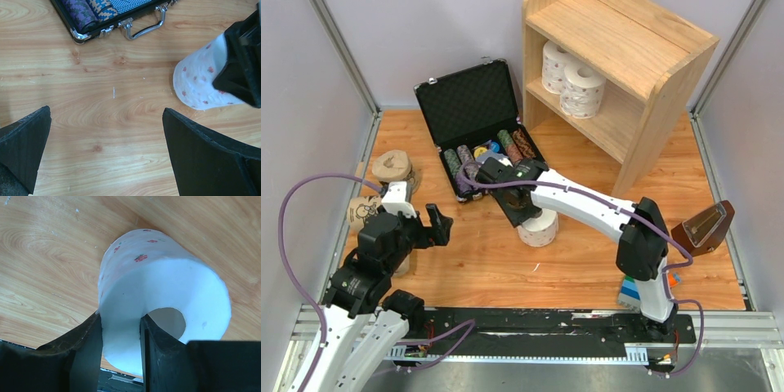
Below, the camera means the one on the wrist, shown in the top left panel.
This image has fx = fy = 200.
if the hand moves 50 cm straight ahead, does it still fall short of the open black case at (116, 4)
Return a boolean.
False
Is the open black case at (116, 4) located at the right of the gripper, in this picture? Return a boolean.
True
